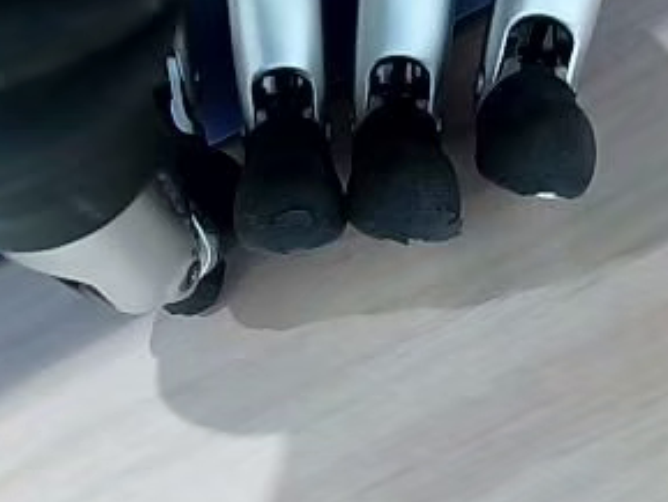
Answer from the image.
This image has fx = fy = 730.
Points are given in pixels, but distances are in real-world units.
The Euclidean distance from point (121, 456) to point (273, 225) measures 5.7cm.
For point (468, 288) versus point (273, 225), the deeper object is point (468, 288).
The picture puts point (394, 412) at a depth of 12.2cm.
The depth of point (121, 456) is 13.1cm.
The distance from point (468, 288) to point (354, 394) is 2.8cm.
